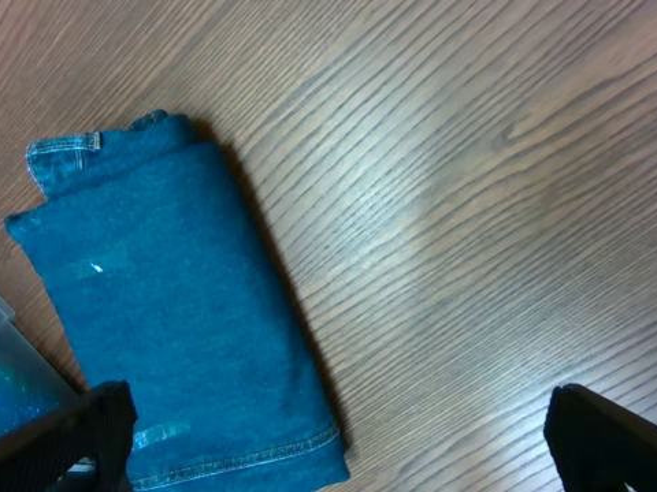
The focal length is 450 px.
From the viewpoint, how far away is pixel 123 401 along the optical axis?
0.307ft

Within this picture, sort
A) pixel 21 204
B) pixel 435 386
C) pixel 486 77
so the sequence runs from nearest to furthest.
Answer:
pixel 486 77 < pixel 435 386 < pixel 21 204

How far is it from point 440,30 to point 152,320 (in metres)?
0.291

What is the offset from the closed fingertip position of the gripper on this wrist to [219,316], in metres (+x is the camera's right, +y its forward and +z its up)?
(-0.082, 0.232, -0.017)

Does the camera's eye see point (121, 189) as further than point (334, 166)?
No

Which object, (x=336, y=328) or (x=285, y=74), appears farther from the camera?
(x=336, y=328)

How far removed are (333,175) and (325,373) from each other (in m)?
0.163

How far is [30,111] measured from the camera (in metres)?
0.390

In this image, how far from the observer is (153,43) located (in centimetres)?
34.9

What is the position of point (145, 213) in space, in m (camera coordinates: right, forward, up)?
(-0.125, 0.307, 0.022)

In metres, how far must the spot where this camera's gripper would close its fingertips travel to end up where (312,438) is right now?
0.267

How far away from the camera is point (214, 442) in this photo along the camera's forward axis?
0.351 meters

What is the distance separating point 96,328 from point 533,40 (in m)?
0.376

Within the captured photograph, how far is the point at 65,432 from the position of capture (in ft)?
0.242

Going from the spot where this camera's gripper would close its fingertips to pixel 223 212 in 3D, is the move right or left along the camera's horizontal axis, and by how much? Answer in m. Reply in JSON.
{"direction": "left", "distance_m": 0.076}

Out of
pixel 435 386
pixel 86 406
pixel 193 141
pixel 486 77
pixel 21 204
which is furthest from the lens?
pixel 21 204

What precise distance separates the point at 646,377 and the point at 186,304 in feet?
1.094

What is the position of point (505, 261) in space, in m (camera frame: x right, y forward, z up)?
(0.127, 0.316, -0.011)

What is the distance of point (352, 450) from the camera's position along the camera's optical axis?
1.234ft

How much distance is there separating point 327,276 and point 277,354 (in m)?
0.071

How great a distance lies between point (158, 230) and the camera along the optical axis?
0.311m

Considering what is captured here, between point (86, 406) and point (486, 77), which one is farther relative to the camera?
point (486, 77)

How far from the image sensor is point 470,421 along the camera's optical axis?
13.60 inches

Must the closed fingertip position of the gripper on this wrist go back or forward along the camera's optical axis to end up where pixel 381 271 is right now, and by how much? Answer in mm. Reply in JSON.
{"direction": "forward", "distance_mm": 244}

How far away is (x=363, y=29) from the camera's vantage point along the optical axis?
309 millimetres

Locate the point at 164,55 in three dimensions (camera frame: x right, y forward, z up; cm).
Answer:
(-12.8, 34.9, 15.0)

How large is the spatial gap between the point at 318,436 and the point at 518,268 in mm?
194
